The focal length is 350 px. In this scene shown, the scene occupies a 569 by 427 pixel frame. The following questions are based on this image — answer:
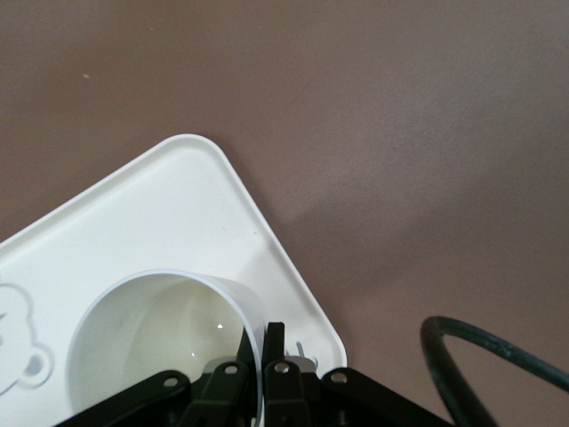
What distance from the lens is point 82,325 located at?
14.5 cm

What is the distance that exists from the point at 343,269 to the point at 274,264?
52 mm

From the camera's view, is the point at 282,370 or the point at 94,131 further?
the point at 94,131

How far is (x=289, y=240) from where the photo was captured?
260mm

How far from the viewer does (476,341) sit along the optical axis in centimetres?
24.9

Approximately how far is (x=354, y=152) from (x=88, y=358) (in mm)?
211

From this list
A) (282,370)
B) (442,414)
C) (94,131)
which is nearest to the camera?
(282,370)

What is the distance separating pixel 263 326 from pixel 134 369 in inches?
2.89

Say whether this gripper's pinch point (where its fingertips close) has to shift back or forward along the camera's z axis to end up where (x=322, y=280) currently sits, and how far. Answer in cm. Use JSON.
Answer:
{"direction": "forward", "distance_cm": 9.3}

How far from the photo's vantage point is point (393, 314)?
253 millimetres

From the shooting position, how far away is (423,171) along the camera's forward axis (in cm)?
26.1

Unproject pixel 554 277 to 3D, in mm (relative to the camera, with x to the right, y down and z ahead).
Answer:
(198, 46, 252)

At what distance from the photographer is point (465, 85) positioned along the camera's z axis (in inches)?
10.49

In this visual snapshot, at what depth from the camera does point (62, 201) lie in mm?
264

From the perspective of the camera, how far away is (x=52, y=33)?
0.904ft

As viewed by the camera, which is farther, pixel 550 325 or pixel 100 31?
pixel 100 31

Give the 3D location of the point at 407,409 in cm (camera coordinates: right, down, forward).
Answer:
(3.3, 5.4, 9.4)

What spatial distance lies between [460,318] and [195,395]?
0.212 m

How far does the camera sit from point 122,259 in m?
0.257

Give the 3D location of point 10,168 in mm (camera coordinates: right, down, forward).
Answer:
(-216, -36, 267)

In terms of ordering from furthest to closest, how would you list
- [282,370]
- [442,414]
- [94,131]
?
[94,131]
[442,414]
[282,370]

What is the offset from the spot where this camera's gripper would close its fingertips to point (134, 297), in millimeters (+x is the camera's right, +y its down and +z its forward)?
(-64, -19, 4)

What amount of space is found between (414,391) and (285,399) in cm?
19.6

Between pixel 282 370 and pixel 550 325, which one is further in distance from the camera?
pixel 550 325

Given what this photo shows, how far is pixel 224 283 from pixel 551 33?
1.026ft

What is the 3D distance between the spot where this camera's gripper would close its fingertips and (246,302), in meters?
0.039

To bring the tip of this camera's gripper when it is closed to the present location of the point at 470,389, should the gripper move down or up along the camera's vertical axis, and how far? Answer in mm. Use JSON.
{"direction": "down", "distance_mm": 65}
